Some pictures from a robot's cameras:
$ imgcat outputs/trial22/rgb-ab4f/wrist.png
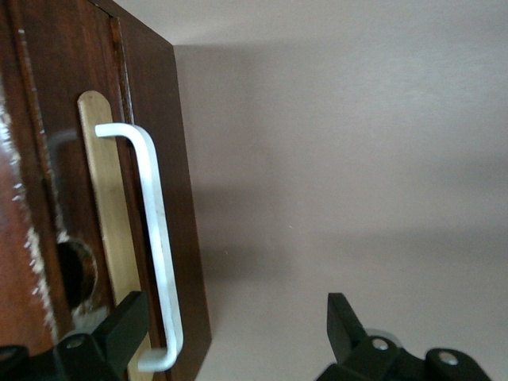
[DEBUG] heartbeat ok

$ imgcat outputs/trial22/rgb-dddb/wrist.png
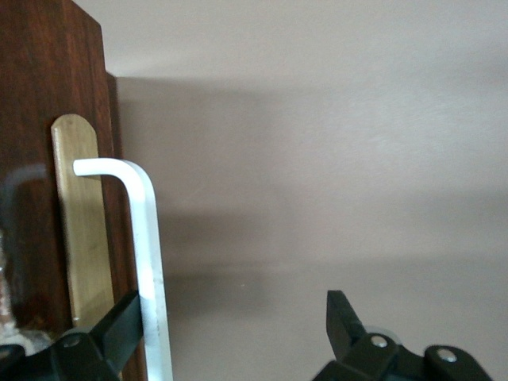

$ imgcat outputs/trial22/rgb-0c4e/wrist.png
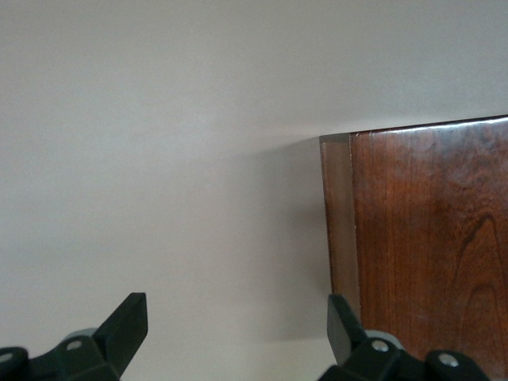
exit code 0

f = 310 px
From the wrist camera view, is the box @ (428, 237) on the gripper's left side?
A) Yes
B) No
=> B)
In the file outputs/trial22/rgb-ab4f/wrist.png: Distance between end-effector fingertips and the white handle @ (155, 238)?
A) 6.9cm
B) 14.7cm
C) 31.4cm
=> A)
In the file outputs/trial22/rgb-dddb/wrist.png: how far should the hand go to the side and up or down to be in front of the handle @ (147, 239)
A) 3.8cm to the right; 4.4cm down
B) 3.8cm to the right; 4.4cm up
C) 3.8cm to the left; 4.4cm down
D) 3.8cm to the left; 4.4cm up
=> D)
